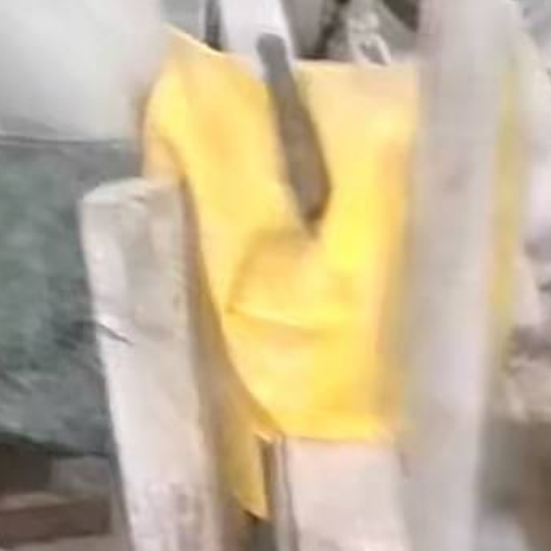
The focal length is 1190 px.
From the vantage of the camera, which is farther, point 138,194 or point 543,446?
point 543,446

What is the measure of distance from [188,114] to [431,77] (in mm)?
181

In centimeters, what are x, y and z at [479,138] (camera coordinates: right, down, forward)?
(15.0, -10.1, 89.8)

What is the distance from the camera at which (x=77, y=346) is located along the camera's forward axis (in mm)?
913

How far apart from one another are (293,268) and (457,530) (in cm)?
25.0

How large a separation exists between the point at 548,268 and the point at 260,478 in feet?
0.935

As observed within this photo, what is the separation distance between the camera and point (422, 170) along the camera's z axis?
35.66 inches

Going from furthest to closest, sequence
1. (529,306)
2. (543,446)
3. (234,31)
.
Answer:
(543,446), (234,31), (529,306)

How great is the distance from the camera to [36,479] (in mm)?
1759

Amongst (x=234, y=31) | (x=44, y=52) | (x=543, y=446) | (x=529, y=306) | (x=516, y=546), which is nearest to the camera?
(x=44, y=52)

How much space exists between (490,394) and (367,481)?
0.165 m

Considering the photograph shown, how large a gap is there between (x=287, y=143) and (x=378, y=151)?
135 mm

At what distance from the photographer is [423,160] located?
0.905 m

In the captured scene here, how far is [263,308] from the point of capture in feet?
2.906

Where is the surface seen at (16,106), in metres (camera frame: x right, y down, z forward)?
(-0.185, -0.121, 0.848)

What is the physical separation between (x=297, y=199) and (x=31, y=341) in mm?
240

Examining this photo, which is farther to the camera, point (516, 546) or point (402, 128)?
point (516, 546)

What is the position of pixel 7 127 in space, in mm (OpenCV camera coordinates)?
(-191, -106, 847)

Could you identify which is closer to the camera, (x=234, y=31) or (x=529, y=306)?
(x=529, y=306)

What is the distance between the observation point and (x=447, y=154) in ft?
2.956

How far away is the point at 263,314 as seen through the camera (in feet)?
2.897

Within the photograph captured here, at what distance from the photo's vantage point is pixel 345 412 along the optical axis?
0.883 metres

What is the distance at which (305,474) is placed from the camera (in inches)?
33.24
